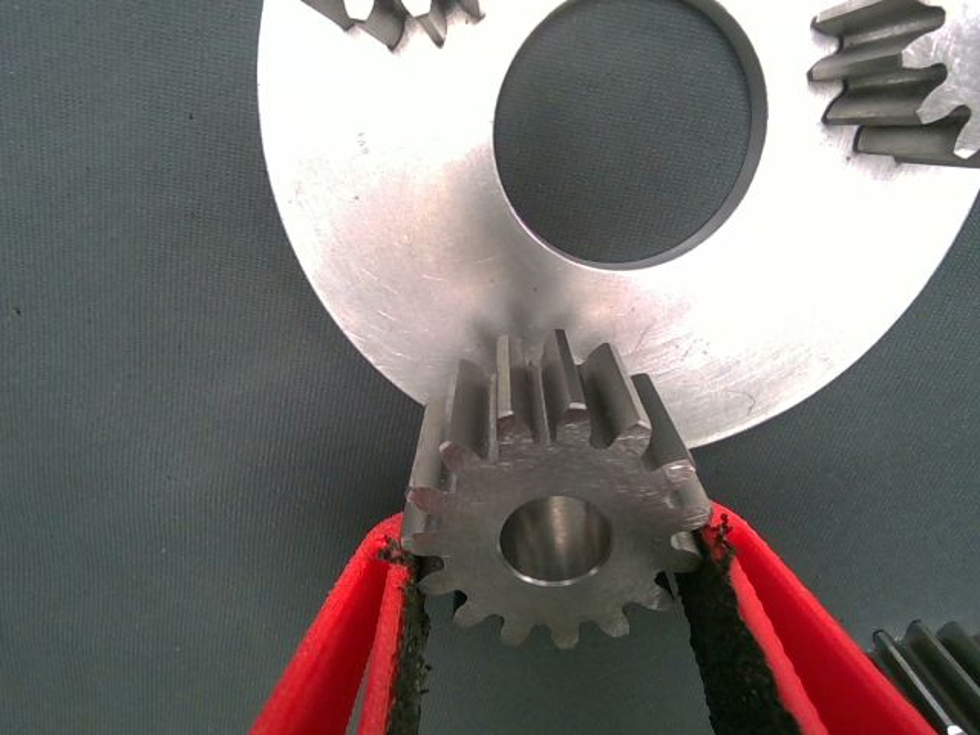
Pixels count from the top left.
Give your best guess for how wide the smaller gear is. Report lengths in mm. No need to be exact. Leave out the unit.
40
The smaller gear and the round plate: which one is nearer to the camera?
smaller gear
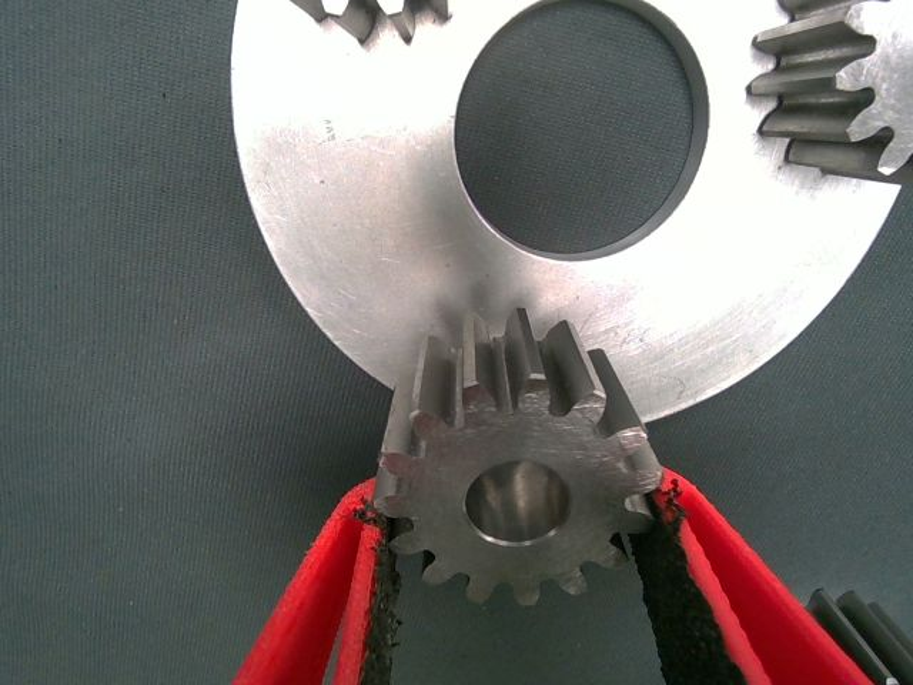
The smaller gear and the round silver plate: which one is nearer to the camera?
smaller gear
